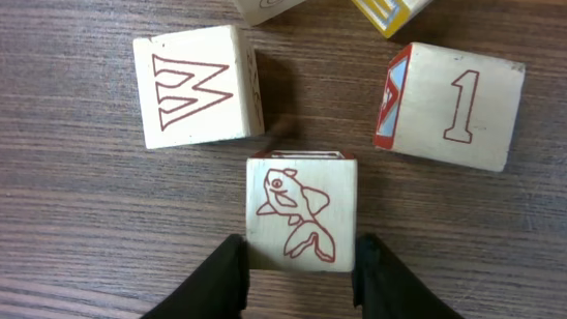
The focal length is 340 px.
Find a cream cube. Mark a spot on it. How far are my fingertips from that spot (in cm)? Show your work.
Where the fingertips would meet: at (301, 252), depth ~ 9.5 cm
Cream cube: at (197, 74), depth ~ 8.9 cm
Ahead = object depth - fingertip depth = 8.9 - 9.5 = -0.6 cm
Right of the fingertips ~ -2.7 cm
Down from the fingertips ~ -4.9 cm
Straight-line distance = sqrt(ahead**2 + right**2 + down**2) = sqrt((-0.6)**2 + (-2.7)**2 + (-4.9)**2) = 5.6 cm
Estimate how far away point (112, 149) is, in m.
0.122
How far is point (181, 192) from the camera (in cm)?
12.1
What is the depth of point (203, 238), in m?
0.122
